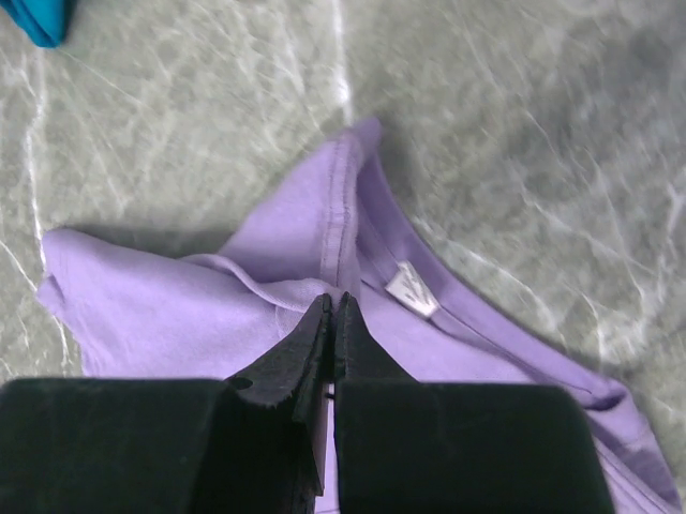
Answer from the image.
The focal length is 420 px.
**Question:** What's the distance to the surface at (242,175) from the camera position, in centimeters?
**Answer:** Depth: 21.5 cm.

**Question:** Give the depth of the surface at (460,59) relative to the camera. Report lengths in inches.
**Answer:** Roughly 6.8 in.

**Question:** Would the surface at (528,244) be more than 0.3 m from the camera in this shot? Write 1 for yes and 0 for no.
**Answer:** 0

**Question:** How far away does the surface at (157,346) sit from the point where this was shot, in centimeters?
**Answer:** Maybe 24.4 cm.

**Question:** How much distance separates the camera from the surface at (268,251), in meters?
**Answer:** About 0.214 m from the camera.

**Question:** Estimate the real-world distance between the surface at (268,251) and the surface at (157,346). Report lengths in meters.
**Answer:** Close to 0.096 m.

